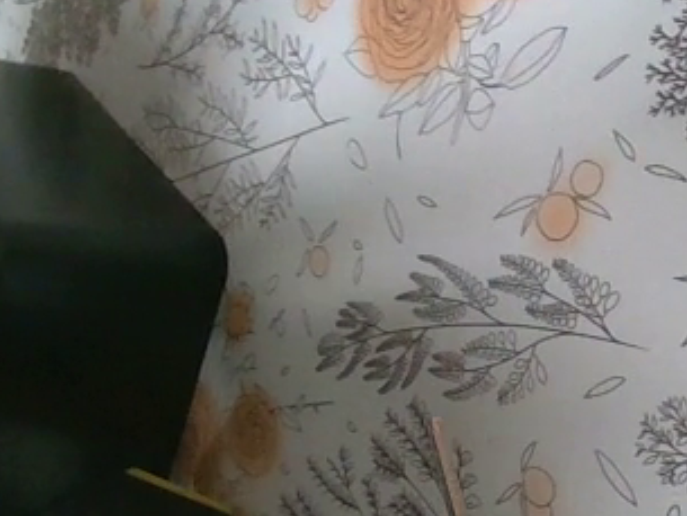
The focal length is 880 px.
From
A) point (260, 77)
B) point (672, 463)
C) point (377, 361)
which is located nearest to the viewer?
point (672, 463)

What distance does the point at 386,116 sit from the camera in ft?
0.778

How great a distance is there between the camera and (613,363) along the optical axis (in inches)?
6.89

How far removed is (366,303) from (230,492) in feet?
0.316

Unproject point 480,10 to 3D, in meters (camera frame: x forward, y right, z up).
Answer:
(0.210, 0.033, 0.059)

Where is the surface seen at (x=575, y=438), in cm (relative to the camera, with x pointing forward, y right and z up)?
(18.2, 5.0, -3.9)

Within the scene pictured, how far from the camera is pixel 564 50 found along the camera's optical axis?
0.620ft

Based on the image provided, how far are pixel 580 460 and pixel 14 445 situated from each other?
176mm

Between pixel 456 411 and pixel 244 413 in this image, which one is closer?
pixel 456 411

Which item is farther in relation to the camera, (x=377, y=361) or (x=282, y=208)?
(x=282, y=208)

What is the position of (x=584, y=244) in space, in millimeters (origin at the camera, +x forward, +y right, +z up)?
(182, 51, 3)

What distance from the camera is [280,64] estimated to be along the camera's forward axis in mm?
280

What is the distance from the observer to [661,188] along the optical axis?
0.549 feet

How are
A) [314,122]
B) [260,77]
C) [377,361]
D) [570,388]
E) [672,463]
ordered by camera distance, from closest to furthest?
1. [672,463]
2. [570,388]
3. [377,361]
4. [314,122]
5. [260,77]

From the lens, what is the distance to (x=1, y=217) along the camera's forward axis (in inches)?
10.35

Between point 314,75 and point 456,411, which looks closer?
point 456,411

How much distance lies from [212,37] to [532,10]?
146 millimetres

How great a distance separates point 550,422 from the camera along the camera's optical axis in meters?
0.188

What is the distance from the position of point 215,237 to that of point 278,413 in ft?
0.209

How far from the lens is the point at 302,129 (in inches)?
10.57

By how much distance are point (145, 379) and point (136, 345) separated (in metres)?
0.014

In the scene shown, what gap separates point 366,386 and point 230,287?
0.251 feet

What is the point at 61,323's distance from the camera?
0.896ft
